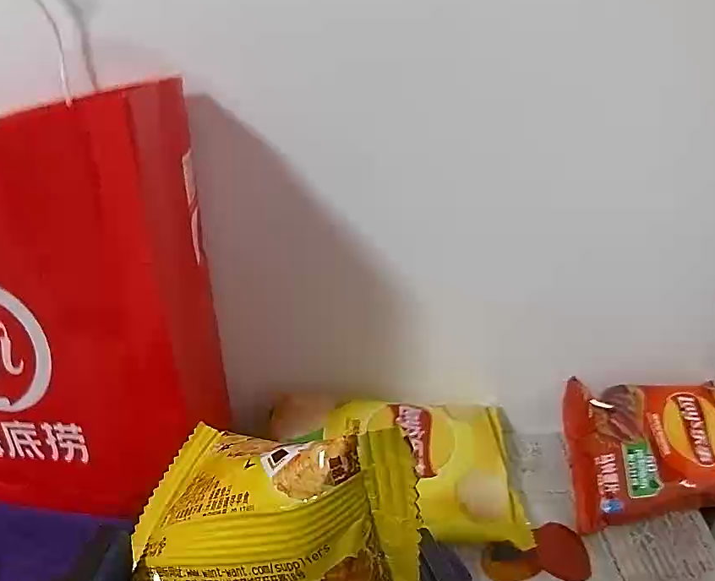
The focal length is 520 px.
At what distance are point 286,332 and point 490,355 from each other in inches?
6.02

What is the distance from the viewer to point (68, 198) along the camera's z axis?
0.194 meters

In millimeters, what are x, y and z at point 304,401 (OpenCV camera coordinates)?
(-37, 79, 365)

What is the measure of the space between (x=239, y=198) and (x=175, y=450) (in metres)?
0.157

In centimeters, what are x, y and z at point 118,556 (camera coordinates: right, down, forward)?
(-4.8, 5.4, 8.8)

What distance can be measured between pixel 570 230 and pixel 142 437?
0.997ft

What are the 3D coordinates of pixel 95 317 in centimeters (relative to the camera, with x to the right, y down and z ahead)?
(-12.0, 0.9, 22.0)

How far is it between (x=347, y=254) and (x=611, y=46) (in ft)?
0.761

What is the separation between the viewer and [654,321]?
0.381 m

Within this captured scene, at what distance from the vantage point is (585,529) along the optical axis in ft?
1.044

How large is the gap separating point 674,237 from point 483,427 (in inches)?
8.36

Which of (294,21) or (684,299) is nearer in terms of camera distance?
(294,21)

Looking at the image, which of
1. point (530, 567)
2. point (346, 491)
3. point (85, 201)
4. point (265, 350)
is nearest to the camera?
point (346, 491)

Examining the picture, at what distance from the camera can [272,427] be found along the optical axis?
34.0 centimetres

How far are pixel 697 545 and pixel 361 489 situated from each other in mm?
380

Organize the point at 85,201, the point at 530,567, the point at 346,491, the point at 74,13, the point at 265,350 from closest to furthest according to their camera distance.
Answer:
the point at 346,491 < the point at 85,201 < the point at 74,13 < the point at 530,567 < the point at 265,350

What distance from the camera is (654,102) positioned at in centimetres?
30.3

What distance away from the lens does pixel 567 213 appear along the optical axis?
1.110 ft

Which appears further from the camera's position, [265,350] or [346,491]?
[265,350]

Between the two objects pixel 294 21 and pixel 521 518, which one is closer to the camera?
pixel 294 21

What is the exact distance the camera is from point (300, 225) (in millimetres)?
329

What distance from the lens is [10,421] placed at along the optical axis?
0.804 feet

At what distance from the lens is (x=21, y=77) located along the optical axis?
0.257 metres
